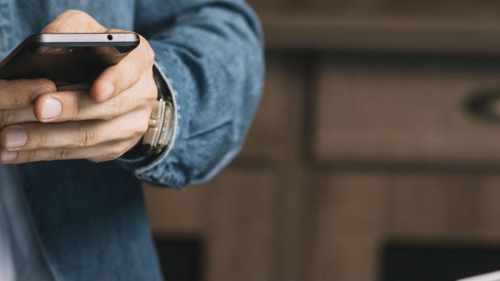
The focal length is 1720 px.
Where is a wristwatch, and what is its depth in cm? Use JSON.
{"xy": [157, 121], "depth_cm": 125.9}
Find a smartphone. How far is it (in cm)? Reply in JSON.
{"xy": [65, 57], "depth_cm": 103.2}
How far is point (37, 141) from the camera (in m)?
1.134
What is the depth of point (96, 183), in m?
1.452
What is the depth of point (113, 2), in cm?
141.1
